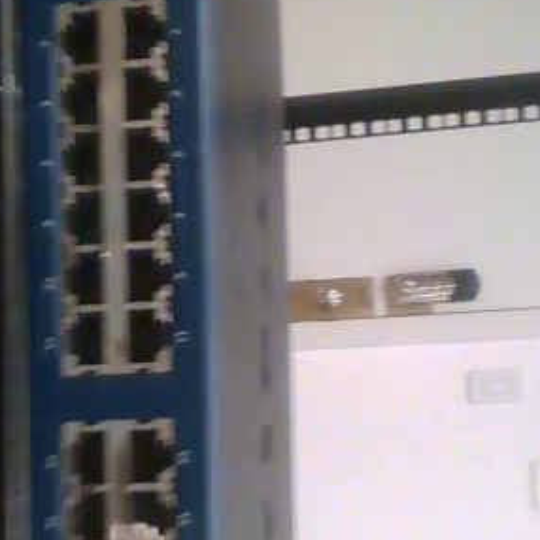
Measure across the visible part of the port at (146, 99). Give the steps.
Real span ≈ 1.2 cm
Endpoints: (146, 68), (146, 119)
Span in pixels = 119 − 68 = 51 px
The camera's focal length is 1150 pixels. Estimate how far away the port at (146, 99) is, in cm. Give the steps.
Depth = focal length × real span / span in pixels = 1150 × 1.2 / 51 = 27.1 cm
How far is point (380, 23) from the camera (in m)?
2.34
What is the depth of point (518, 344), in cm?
353.4
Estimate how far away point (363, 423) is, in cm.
361.6
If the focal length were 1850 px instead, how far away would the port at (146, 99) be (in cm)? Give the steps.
Depth = focal length × real span / span in pixels = 1850 × 1.2 / 51 = 43.5 cm
